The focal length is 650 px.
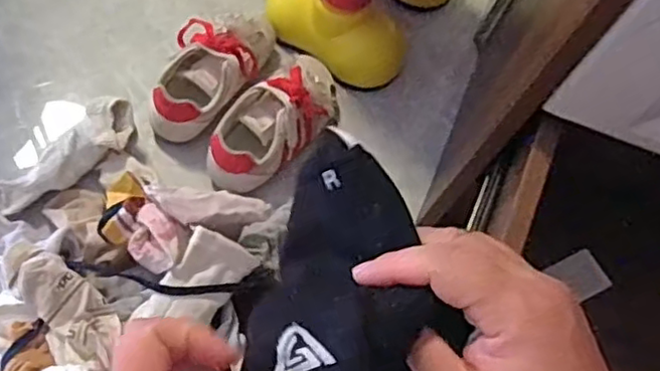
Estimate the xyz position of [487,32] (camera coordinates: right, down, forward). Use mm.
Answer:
(194, -195, 915)

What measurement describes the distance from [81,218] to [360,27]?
41.6cm

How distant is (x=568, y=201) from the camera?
26.60 inches

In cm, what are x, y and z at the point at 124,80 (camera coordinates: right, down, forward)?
(-26.5, -13.5, 81.1)

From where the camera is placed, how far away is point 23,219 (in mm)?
673

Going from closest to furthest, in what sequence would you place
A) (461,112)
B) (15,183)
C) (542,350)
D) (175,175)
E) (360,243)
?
(542,350), (360,243), (15,183), (175,175), (461,112)

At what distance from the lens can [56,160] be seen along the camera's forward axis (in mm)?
691

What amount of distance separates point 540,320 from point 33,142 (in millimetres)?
653

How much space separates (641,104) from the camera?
1.755 ft

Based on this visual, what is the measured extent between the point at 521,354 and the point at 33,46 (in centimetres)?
75.4

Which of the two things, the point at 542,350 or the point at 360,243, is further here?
the point at 360,243

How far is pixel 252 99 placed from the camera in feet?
2.463

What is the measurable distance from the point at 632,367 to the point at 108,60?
26.81 inches

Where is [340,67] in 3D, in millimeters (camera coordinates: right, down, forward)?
(7, -149, 866)

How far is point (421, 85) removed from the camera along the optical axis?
0.896 m

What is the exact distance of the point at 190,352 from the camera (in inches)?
10.33

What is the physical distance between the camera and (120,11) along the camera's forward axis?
860 mm

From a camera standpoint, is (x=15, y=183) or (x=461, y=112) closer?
(x=15, y=183)

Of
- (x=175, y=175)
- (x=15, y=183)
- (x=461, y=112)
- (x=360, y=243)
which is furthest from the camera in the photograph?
(x=461, y=112)

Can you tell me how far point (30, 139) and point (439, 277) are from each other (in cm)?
62.5

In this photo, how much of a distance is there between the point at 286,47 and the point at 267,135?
168 millimetres

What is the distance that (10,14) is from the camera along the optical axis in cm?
82.5

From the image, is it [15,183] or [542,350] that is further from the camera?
[15,183]
